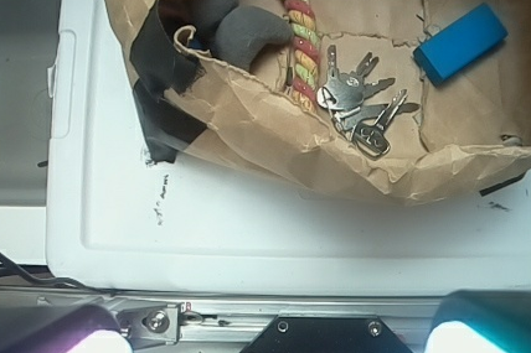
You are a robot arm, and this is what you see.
**Question:** Right or left: which way would the blue rectangular block seen at x=478, y=31 need to move to be horizontally centred in the frame?
**Answer:** Left.

**Question:** Estimate the width of the blue rectangular block seen at x=478, y=31: is it above 4 centimeters?
**Answer:** No.

